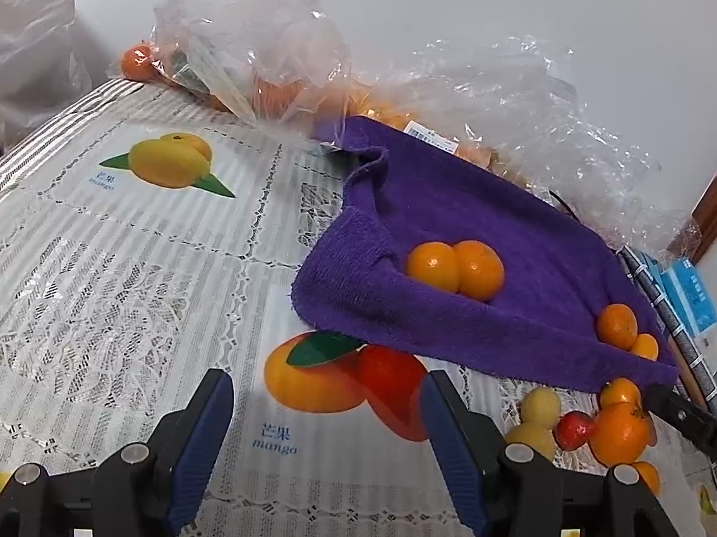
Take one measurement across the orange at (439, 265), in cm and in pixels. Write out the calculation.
Real span ≈ 3.0 cm
Edge pixels: (409, 254), (459, 272)
Span in the image = √((459 − 409)² + (272 − 254)²) = 53 px
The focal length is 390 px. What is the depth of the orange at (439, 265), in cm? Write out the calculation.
Depth = focal length × real span ÷ span in the image = 390 × 3.0 ÷ 53 = 22.1 cm
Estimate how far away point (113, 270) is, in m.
0.16
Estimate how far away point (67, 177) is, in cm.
18.7
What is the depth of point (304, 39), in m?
0.22
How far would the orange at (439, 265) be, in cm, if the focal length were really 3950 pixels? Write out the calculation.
Depth = focal length × real span ÷ span in the image = 3950 × 3.0 ÷ 53 = 223.6 cm
